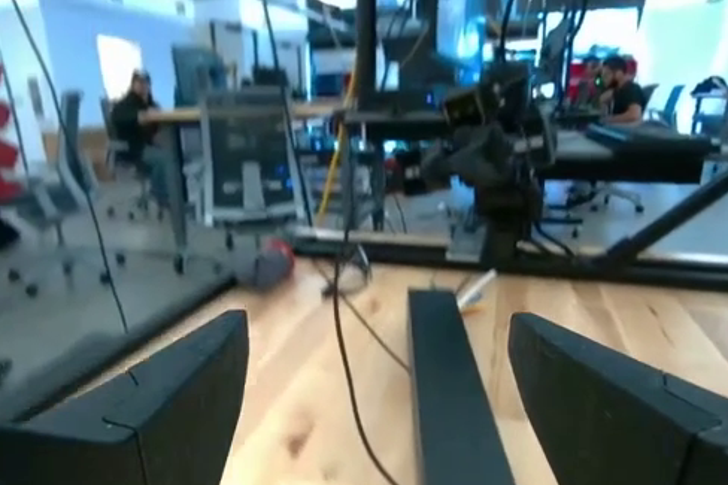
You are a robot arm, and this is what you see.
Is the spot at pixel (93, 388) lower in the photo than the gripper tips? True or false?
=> True.
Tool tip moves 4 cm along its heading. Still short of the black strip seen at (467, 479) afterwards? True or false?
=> True.
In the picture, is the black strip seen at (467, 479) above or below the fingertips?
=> Below.
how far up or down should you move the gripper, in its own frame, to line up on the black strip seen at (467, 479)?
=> 13.3 cm down.
